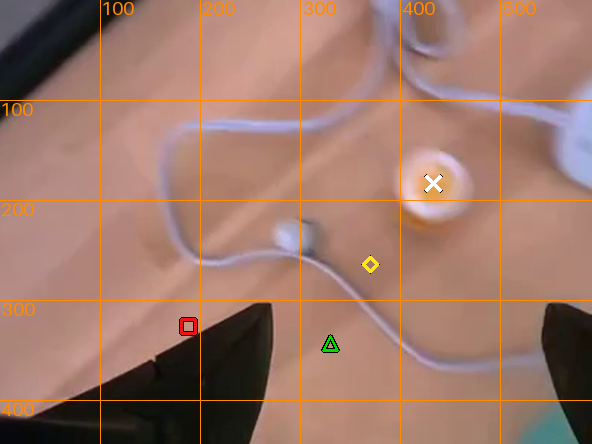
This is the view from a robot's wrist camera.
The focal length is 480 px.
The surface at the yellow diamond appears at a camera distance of 28.0 cm.
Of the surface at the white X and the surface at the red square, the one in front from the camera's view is the surface at the white X.
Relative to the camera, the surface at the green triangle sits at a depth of 28.2 cm.
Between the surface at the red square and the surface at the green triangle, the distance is 8.9 cm.
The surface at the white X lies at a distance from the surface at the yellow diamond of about 10.6 cm.
